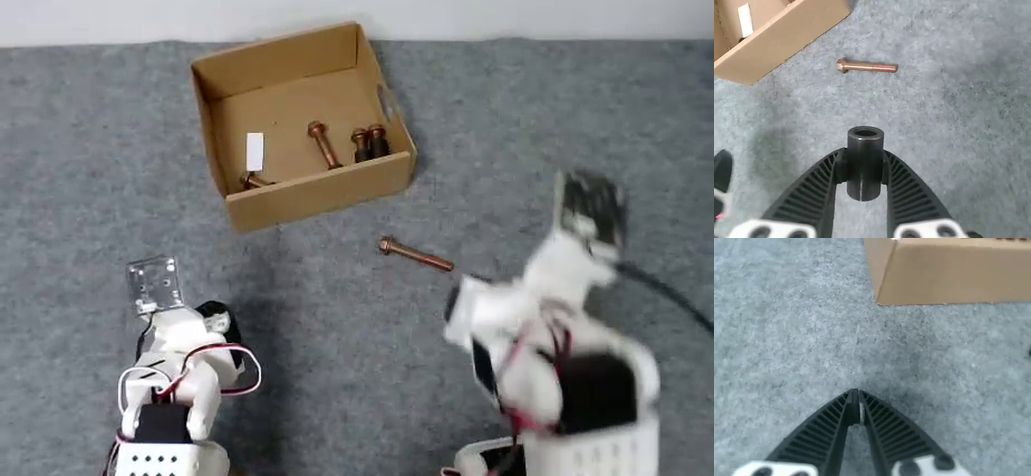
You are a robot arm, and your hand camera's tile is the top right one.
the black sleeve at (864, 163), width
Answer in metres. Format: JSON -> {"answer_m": 0.018}
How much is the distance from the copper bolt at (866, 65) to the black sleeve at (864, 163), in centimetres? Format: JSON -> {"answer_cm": 19.2}
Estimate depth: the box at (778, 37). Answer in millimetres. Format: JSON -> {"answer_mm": 274}
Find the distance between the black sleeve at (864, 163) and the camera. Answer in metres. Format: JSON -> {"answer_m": 0.111}
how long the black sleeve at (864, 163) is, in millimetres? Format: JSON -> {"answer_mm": 40}
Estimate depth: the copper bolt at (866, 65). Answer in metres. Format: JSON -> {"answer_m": 0.282}
